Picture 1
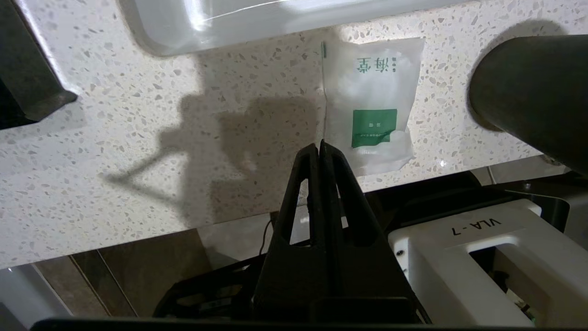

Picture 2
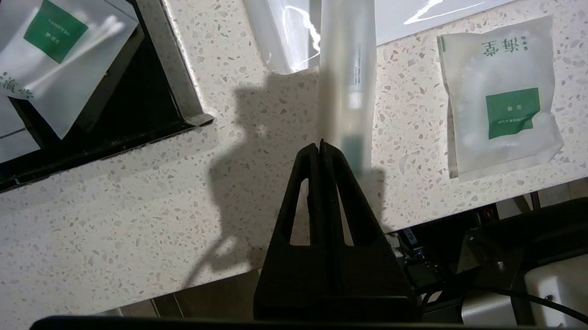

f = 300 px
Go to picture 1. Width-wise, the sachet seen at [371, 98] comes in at 5.7 centimeters.
